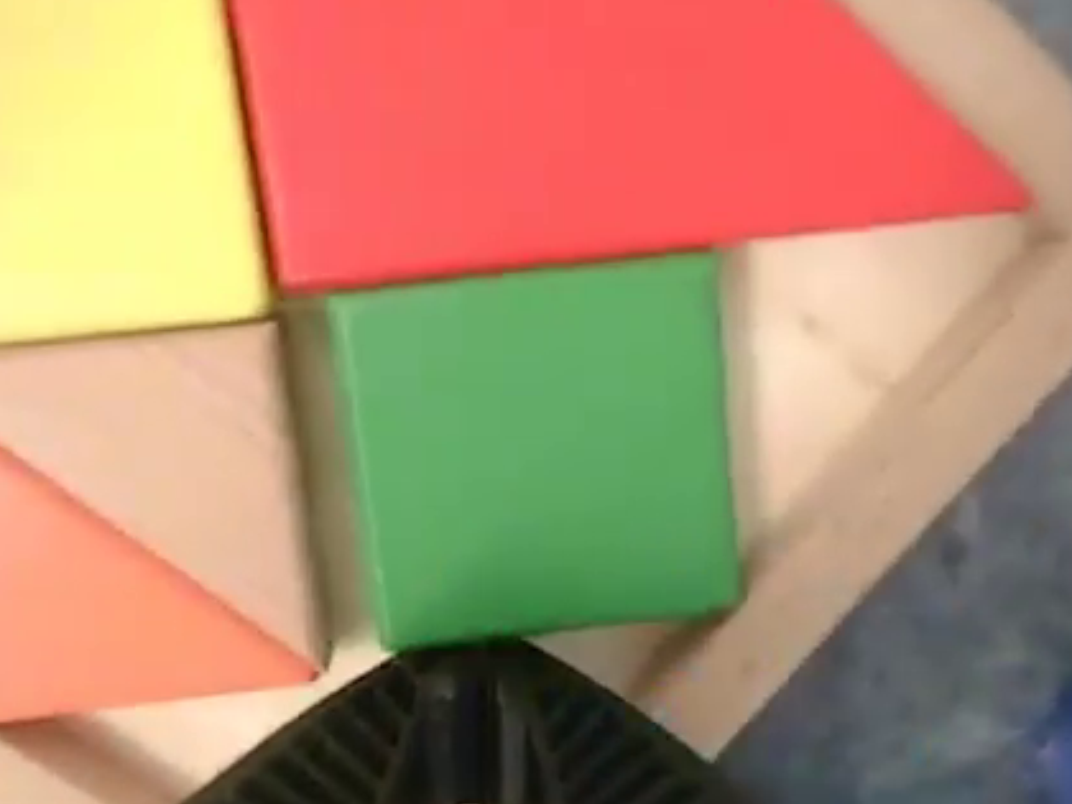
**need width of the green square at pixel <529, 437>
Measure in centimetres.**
Around 3.6 centimetres.

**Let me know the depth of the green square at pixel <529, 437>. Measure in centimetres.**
Around 10.9 centimetres.

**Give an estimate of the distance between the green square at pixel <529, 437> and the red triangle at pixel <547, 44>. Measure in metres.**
Around 0.035 metres.

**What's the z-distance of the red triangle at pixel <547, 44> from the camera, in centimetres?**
Around 10.0 centimetres.

